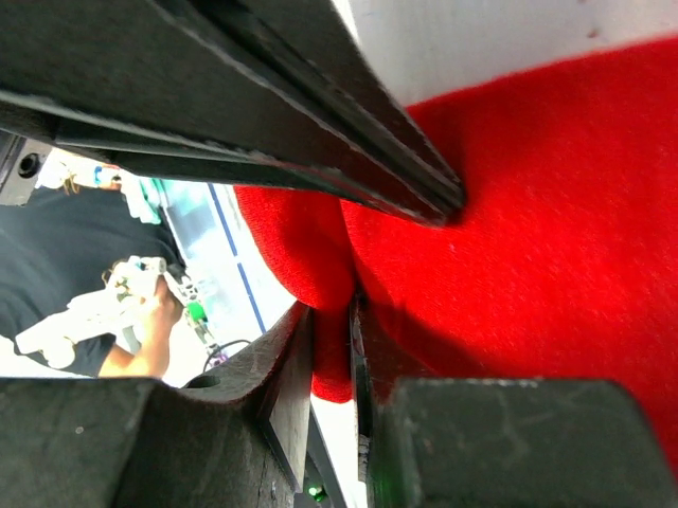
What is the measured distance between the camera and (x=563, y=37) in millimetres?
68

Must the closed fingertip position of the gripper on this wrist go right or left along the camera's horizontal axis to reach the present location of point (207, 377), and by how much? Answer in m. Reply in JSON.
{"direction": "left", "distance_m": 0.021}

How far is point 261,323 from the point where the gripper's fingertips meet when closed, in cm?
21.4

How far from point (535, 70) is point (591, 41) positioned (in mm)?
11

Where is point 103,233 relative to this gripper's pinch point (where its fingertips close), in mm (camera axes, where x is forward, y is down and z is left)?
(912, -66, 623)

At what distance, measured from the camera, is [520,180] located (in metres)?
0.085

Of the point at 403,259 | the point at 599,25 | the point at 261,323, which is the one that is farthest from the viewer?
the point at 261,323

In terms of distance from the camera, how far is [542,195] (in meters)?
0.082

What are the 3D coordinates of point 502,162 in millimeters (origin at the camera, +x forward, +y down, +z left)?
(86, -19, -32)

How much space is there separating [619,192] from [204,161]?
8.7cm

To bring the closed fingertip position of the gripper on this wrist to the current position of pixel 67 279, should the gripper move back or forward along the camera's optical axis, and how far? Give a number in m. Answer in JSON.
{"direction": "forward", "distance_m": 0.865}

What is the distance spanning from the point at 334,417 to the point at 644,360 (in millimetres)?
226

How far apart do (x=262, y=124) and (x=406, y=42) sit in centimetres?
5.7

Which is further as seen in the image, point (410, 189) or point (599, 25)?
point (410, 189)

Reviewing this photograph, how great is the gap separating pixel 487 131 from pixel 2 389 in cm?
8.6

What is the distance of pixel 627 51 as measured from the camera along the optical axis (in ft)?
0.203

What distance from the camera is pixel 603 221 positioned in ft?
0.248

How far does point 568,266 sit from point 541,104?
0.105ft

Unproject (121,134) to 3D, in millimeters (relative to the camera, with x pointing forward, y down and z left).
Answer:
(78, -22, 43)

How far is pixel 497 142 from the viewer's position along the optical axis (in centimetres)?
8.6

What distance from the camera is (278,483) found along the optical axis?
0.245ft

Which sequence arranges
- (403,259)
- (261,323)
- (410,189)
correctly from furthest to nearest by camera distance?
(261,323) > (403,259) > (410,189)

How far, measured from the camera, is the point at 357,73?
6.7cm

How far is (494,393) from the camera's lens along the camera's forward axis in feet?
0.108

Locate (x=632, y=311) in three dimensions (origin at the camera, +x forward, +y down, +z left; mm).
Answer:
(76, 11, -53)

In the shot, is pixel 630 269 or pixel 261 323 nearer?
pixel 630 269

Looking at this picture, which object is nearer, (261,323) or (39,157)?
(39,157)
